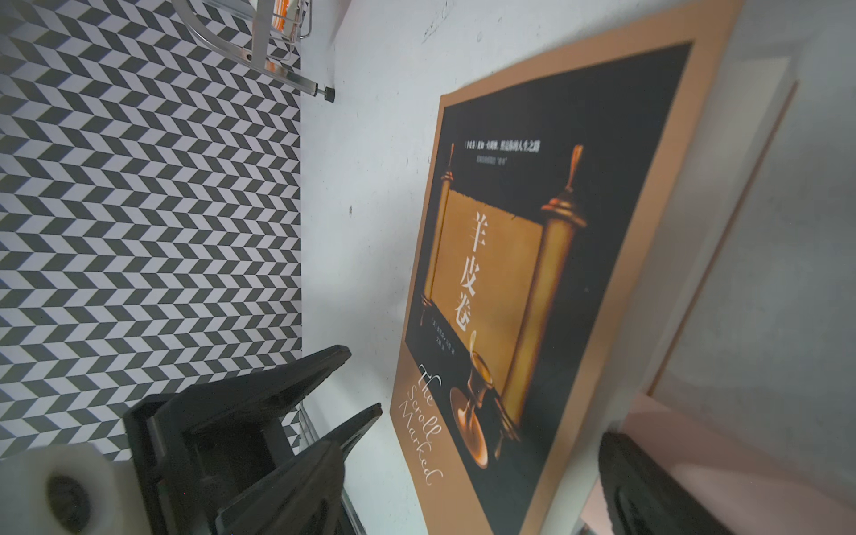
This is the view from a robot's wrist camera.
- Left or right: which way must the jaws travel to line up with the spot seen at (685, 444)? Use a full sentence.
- Relative to my fingers, the spot seen at (685, 444) is on my right.
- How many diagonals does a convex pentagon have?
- A convex pentagon has five diagonals.
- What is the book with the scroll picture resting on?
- The book is on a white surface.
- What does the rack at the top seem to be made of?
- It seems to be made of shiny metal.
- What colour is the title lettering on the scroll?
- White
